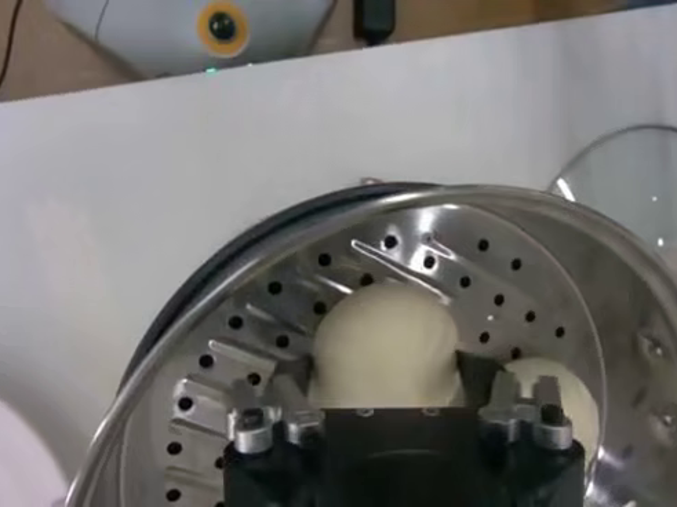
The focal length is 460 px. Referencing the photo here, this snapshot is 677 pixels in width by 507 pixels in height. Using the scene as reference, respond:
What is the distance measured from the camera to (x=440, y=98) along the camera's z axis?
396 mm

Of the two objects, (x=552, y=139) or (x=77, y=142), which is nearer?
(x=77, y=142)

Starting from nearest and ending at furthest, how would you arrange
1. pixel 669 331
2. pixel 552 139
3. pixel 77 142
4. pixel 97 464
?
pixel 97 464 < pixel 669 331 < pixel 77 142 < pixel 552 139

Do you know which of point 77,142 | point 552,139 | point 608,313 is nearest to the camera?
point 608,313

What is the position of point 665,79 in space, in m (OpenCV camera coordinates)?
(0.336, -0.179, 0.445)

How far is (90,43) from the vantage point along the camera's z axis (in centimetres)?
92.2

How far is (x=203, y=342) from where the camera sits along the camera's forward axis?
21.9 centimetres

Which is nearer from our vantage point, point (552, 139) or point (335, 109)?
point (335, 109)

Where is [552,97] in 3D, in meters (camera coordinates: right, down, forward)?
(0.203, -0.148, 0.420)

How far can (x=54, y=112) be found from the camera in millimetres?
330

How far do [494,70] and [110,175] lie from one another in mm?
332

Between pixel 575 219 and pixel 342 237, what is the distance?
0.11 metres

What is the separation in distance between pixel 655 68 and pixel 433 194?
0.44m

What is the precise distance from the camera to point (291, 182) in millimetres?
371

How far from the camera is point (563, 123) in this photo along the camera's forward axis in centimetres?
42.4

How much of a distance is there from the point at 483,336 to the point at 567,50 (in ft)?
1.05

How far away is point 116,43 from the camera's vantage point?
0.79 meters

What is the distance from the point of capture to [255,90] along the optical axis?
1.183 ft

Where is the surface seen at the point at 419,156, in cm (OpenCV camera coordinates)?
(7.2, -8.5, 39.6)

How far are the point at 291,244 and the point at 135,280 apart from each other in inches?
9.15

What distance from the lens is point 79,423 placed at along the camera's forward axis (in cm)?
35.3

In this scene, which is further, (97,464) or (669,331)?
(669,331)

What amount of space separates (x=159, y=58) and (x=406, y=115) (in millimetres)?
595
